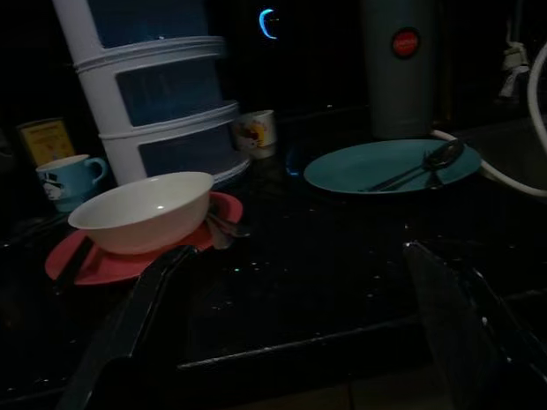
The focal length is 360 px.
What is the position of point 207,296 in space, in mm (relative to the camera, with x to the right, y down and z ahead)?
(-53, 74, 292)

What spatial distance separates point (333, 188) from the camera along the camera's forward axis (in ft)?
1.476

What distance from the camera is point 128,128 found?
512mm

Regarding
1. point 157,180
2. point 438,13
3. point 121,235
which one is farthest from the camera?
point 438,13

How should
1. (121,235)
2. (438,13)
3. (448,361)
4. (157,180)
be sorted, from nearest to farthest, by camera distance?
1. (448,361)
2. (121,235)
3. (157,180)
4. (438,13)

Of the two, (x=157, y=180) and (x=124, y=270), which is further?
(x=157, y=180)

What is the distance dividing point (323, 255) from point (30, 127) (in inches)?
22.73

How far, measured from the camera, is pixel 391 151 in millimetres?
551

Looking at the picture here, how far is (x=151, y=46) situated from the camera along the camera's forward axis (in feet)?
1.579

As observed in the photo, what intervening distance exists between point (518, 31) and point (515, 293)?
2.219 feet

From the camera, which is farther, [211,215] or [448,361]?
[211,215]

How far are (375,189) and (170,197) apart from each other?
0.246 meters

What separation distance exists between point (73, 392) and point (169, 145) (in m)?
0.538

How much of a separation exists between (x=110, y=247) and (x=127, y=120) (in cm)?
23.3

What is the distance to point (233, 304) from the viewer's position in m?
0.275

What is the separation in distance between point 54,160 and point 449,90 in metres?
0.741

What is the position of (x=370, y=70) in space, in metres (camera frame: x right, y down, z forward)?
(0.170, -0.237, 0.622)

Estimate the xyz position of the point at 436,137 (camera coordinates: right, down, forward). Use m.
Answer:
(0.303, -0.125, 0.658)

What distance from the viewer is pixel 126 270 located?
1.161ft

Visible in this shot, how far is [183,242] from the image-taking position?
377 mm

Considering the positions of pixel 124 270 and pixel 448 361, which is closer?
pixel 448 361

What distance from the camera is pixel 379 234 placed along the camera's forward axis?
1.093 feet

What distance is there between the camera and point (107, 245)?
0.346 metres
